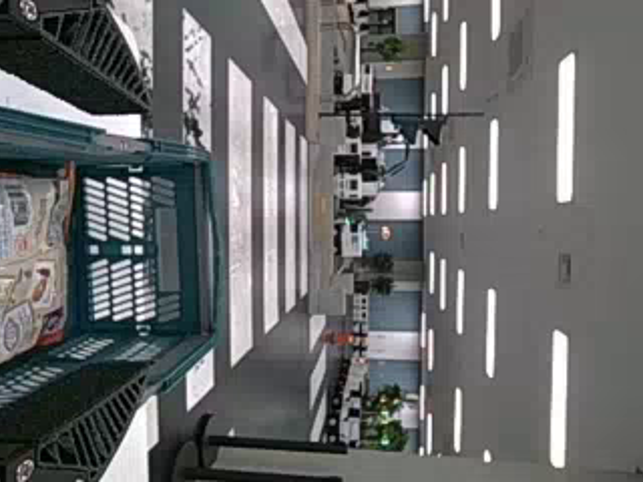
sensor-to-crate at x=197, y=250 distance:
0.45 m
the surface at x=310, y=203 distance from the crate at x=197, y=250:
6.28 m
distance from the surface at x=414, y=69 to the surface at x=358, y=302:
7.60 m
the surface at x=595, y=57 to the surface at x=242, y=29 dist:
2.74 m
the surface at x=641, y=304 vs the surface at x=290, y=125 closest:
the surface at x=641, y=304
